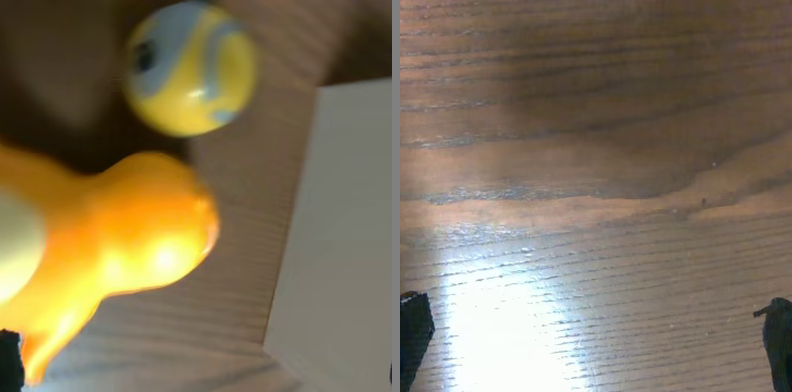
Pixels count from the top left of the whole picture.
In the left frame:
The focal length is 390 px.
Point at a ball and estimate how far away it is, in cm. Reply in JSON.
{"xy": [189, 67], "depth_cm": 15.7}
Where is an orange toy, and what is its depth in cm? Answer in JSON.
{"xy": [56, 256], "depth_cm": 14.1}
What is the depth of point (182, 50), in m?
0.156
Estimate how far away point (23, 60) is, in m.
0.178
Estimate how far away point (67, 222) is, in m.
0.148
